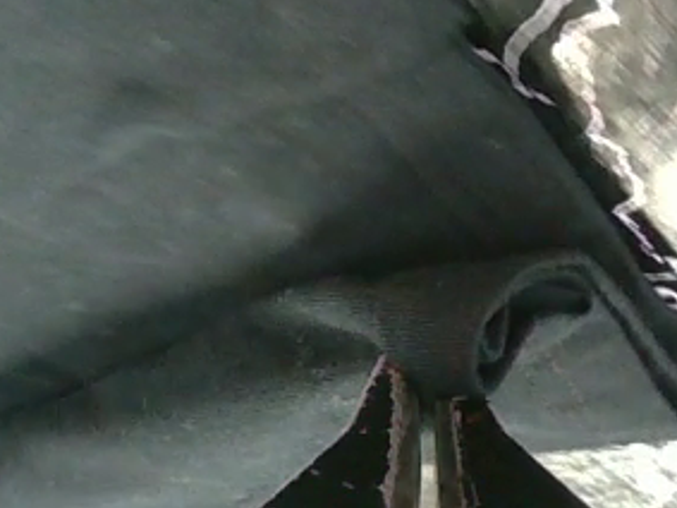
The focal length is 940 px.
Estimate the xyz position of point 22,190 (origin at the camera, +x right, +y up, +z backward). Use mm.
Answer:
(-56, 11, -173)

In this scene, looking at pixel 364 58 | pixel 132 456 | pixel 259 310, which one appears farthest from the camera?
pixel 132 456

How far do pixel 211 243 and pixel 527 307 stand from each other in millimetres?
59

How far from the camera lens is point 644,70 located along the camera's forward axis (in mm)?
129

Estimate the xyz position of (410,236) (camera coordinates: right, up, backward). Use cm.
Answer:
(1.3, 0.3, -16.2)

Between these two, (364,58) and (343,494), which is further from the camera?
(364,58)

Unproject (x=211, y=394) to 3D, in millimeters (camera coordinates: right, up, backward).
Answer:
(-26, -29, -200)

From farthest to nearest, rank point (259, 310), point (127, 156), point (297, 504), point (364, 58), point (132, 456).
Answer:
point (132, 456) > point (259, 310) > point (127, 156) > point (364, 58) > point (297, 504)

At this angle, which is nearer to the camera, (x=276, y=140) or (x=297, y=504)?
(x=297, y=504)

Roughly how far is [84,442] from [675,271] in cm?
14.3

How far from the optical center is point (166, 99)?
5.86 inches

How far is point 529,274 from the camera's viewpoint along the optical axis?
144 millimetres

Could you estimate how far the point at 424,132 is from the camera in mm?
143

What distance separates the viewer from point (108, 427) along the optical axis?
0.221 m

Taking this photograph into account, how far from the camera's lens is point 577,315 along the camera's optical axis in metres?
0.153

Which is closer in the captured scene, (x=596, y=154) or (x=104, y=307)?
(x=596, y=154)

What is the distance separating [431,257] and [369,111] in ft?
0.112

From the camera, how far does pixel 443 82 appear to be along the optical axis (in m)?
0.135

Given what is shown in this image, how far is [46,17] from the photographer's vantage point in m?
0.141

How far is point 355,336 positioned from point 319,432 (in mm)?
43

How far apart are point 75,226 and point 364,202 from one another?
0.186ft

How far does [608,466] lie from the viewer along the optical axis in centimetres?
21.9

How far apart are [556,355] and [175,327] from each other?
0.079 meters
